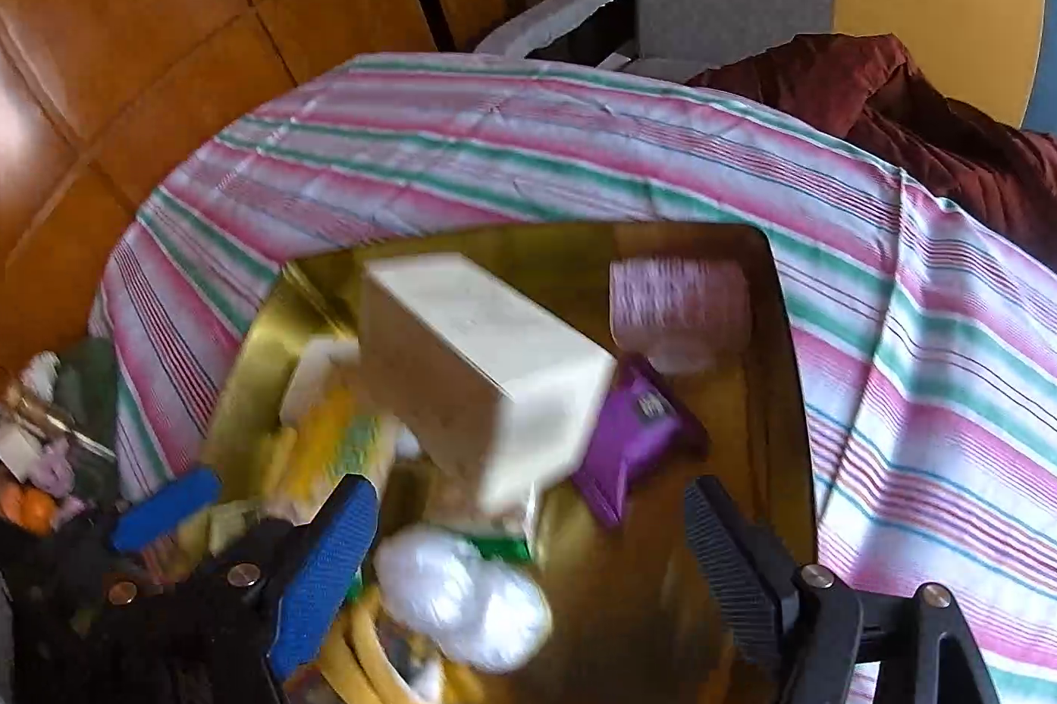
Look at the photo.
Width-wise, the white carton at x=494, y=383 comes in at 6.8 centimetres.
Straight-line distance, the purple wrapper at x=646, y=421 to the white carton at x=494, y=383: 7.4 centimetres.
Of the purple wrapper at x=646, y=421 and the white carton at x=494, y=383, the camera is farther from the purple wrapper.
